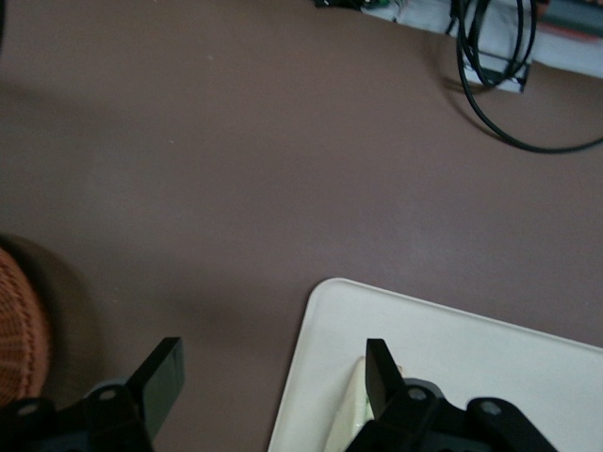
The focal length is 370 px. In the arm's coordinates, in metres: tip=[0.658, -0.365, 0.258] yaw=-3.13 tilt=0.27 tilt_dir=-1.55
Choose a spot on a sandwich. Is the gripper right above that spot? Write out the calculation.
Sandwich: at (347, 414)
Going straight down, the gripper lands at: (293, 299)
Error right in the picture ≈ 0.060 m
Error up in the picture ≈ -0.128 m
Picture right, in the arm's axes = (cos(yaw), sin(yaw)) = (cos(-3.13), sin(-3.13)) = (-1.000, -0.012)
Picture up, in the arm's axes = (-sin(yaw), cos(yaw)) = (0.012, -1.000)
Move = error right × picture right + error up × picture up = 0.060 × (-1.000, -0.012) + (-0.128) × (0.012, -1.000) = (-0.062, 0.127) m
Target = tip + move = (0.658, -0.365) + (-0.062, 0.127) = (0.596, -0.238) m
Distance to move = √((-0.062)² + 0.127²) = 0.141 m
Lined up (within 0.02 m)? 0.141 ≥ 0.02, so no
